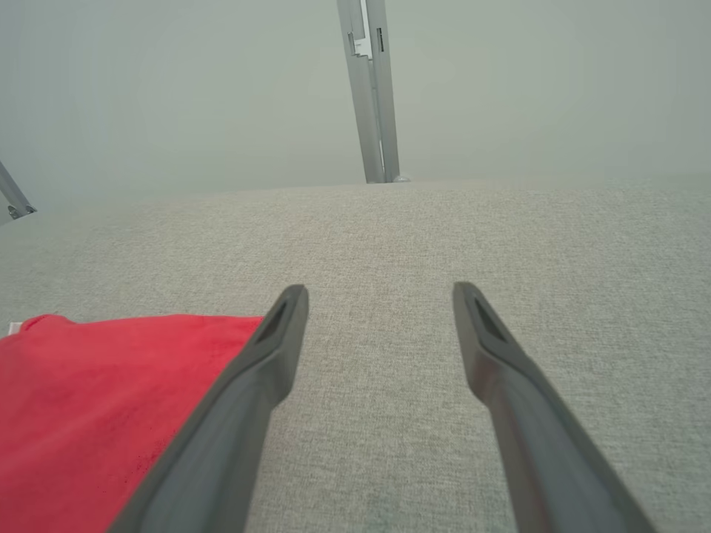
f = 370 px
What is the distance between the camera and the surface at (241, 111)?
It's about 69 cm away.
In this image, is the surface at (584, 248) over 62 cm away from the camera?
no
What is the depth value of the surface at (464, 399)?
About 19 cm.
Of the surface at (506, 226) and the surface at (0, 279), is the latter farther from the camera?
yes
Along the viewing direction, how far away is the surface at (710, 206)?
About 28 cm from the camera.
